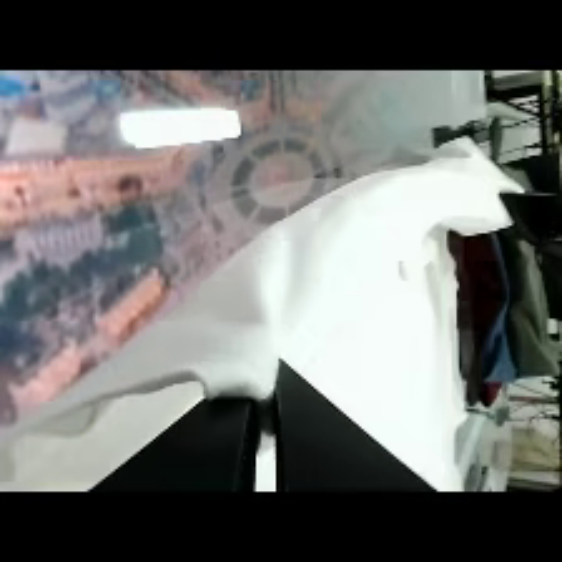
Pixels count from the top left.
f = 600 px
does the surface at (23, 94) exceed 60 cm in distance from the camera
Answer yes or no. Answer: no
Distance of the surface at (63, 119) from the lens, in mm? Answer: approx. 270 mm
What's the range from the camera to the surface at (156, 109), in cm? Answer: approx. 32.3 cm
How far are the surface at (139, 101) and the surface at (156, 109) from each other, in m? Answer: approx. 0.014 m
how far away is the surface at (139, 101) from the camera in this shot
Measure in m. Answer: approx. 0.311 m
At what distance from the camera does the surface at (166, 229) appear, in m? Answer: approx. 0.330 m
